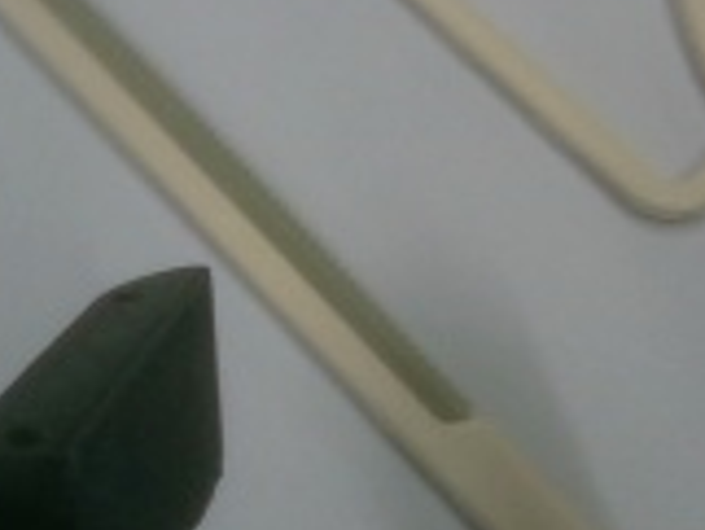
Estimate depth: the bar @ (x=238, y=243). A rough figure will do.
161 millimetres
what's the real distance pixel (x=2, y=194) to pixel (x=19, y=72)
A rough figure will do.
23 millimetres
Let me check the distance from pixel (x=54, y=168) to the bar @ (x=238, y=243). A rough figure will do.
35 millimetres
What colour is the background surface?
Light bluish grey
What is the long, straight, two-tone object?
A cream and olive-green strip
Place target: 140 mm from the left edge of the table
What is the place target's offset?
The place target is 140 mm from the left edge of the table.
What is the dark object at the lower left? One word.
Gripper
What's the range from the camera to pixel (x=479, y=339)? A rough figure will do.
157 millimetres
